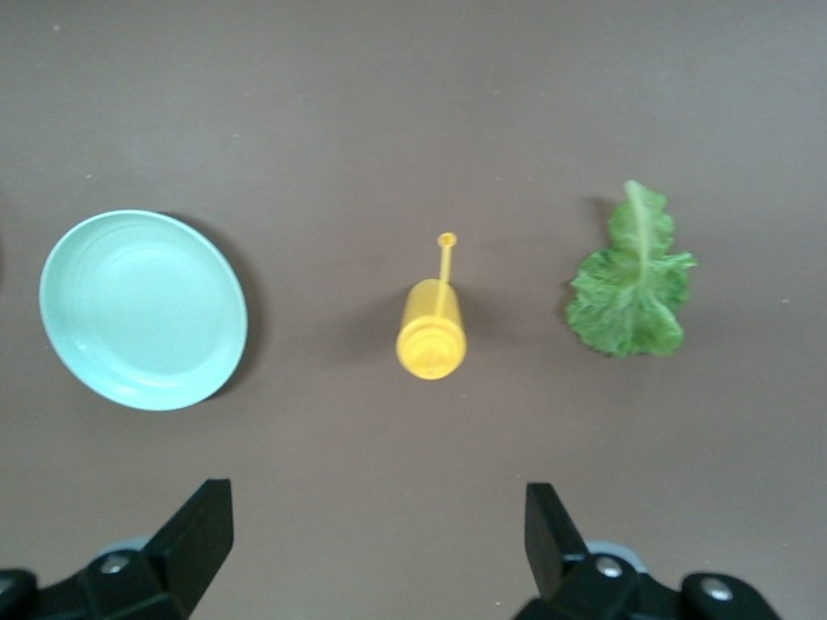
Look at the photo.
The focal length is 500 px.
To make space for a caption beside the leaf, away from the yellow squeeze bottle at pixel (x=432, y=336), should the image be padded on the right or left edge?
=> right
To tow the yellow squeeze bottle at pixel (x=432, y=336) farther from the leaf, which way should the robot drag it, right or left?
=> left
